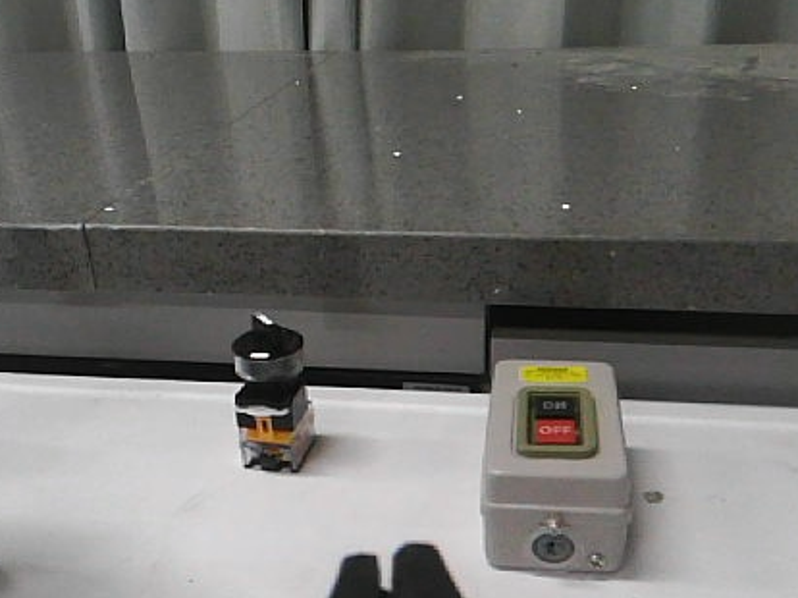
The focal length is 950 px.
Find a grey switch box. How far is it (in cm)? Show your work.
Location: (556, 483)
Endpoints: (482, 466), (627, 466)
Apparent span = 627 - 482 = 145 px
True span ≈ 5.6 cm
Depth = focal length * true span / apparent span = 950 * 5.6 / 145 = 36.7 cm
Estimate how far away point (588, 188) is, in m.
0.56
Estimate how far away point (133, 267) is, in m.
0.53
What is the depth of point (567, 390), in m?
0.42
